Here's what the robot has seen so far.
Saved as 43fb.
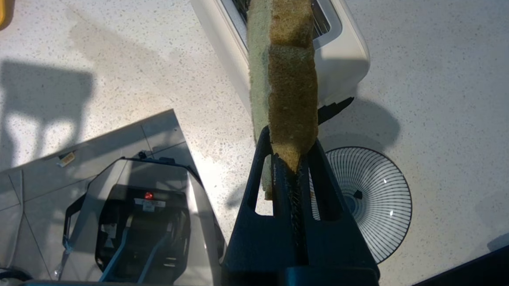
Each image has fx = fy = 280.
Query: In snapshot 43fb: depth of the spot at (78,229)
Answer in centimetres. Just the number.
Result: 102.5
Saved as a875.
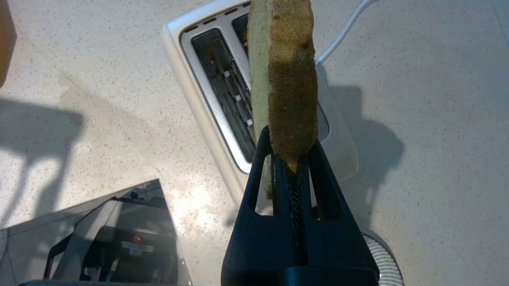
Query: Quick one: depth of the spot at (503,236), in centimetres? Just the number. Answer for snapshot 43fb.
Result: 44.9
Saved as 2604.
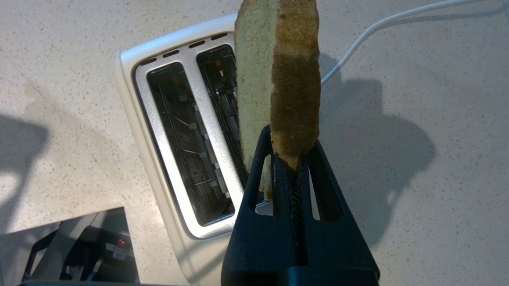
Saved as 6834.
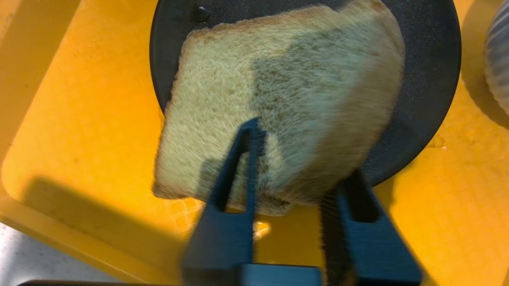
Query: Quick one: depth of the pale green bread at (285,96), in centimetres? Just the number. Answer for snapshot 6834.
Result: 10.7
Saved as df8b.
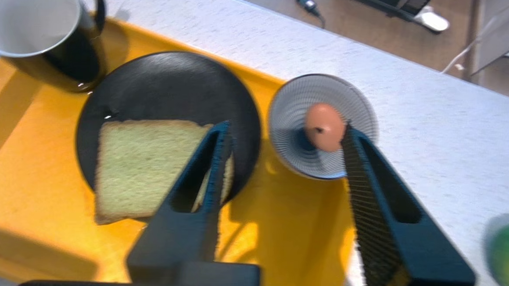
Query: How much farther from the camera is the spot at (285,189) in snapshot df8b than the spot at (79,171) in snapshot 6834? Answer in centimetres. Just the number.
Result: 13.2
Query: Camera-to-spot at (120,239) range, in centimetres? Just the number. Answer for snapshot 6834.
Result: 20.0
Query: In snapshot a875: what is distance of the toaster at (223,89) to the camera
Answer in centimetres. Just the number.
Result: 26.4
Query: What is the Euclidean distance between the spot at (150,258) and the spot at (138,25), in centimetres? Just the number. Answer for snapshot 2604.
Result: 31.7
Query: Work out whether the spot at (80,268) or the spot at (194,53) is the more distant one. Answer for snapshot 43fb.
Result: spot at (80,268)
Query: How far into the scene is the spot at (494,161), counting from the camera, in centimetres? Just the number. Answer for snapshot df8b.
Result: 36.7
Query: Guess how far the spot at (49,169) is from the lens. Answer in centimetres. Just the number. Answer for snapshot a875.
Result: 40.9
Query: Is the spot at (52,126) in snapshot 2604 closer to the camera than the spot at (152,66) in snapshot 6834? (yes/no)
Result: no
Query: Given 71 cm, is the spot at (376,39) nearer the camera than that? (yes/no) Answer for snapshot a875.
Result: yes
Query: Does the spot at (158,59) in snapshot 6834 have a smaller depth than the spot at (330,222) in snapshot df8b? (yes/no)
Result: yes
